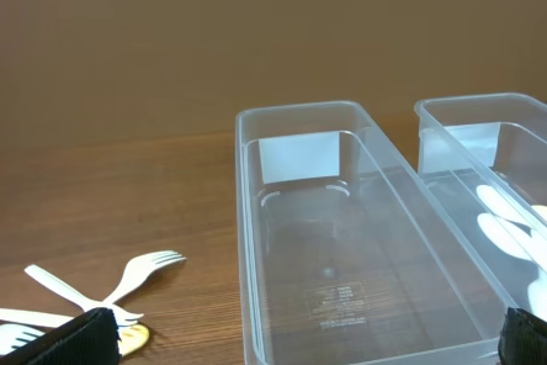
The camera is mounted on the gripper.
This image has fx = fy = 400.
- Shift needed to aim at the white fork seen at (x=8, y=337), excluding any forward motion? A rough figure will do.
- left: 22 centimeters, down: 15 centimeters
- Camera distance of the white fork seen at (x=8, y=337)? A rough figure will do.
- 29 centimeters
